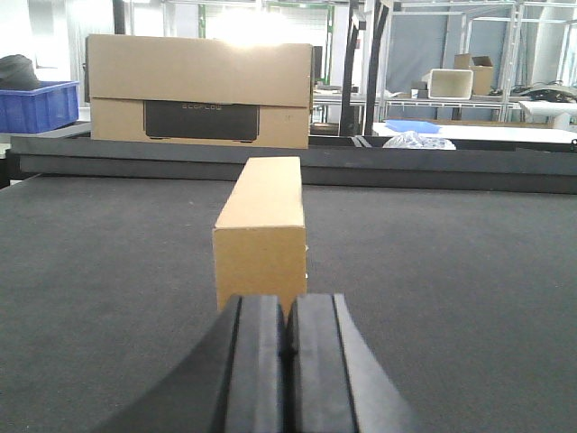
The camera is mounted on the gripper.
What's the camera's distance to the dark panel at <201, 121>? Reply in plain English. The distance between the lens and the dark panel at <201, 121> is 0.981 metres.
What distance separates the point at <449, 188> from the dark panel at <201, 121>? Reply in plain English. The point at <449, 188> and the dark panel at <201, 121> are 0.563 metres apart.
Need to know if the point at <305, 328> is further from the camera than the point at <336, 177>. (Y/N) N.
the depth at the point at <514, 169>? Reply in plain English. In this image, the depth of the point at <514, 169> is roughly 0.959 metres.
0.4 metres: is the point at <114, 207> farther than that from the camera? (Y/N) Y.
